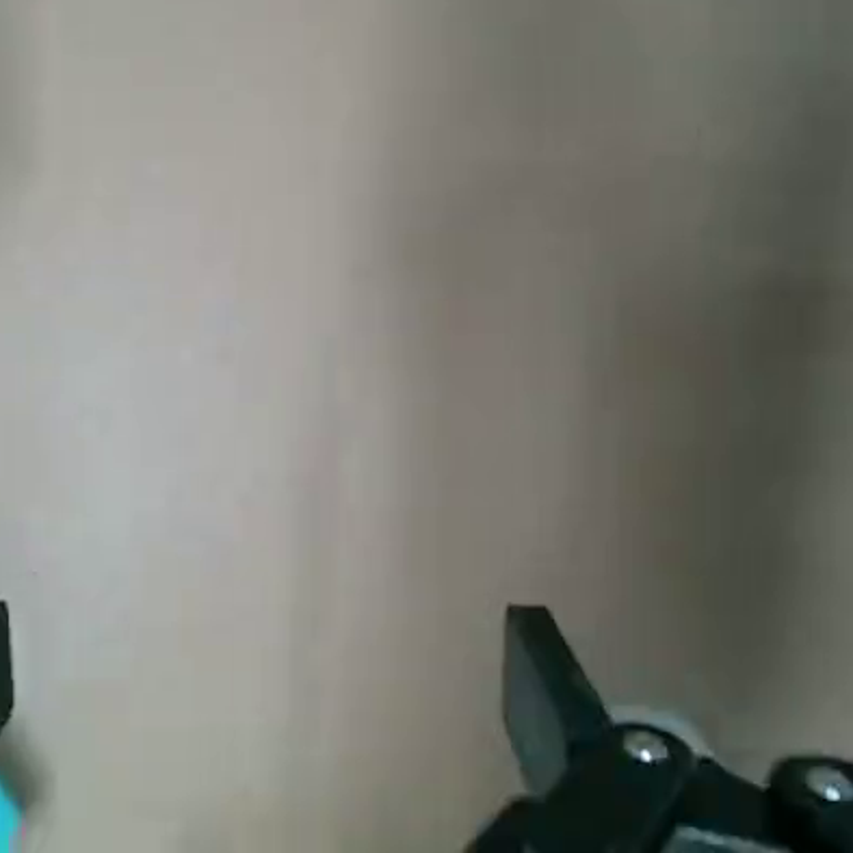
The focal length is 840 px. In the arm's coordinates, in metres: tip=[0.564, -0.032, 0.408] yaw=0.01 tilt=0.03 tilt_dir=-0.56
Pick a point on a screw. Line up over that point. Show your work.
Screw: at (825, 782)
Going straight down, the gripper lands at: (290, 334)
Error right in the image ≈ 0.063 m
Error up in the image ≈ 0.012 m (as if seen from straight overhead; perspective puts the point's pixel below the landing spot)
Image right, in the arm's axes = (cos(yaw), sin(yaw)) = (cos(0.01), sin(0.01)) = (1.000, 0.010)
Image up, in the arm's axes = (-sin(yaw), cos(yaw)) = (-0.010, 1.000)
Move = error right × image right + error up × image up = 0.063 × (1.000, 0.010) + 0.012 × (-0.010, 1.000) = (0.063, 0.013) m
New position = tip + move = (0.564, -0.032) + (0.063, 0.013) = (0.627, -0.019) m
Distance to move = √(0.063² + 0.013²) = 0.064 m
Lined up before moving (within 0.02 m)? 0.064 ≥ 0.02, so no
